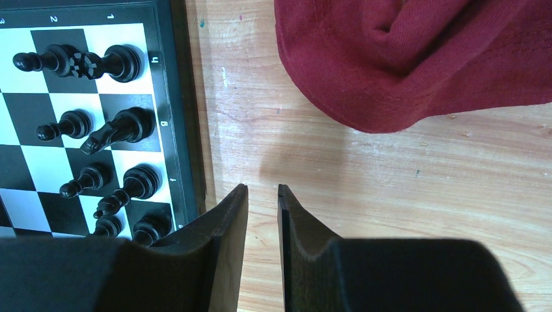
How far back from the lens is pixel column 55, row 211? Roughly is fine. approximately 18 cm
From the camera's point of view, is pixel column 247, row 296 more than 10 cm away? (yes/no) yes
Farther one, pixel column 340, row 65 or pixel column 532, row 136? pixel column 532, row 136
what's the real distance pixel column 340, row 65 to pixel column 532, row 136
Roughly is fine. approximately 10 cm
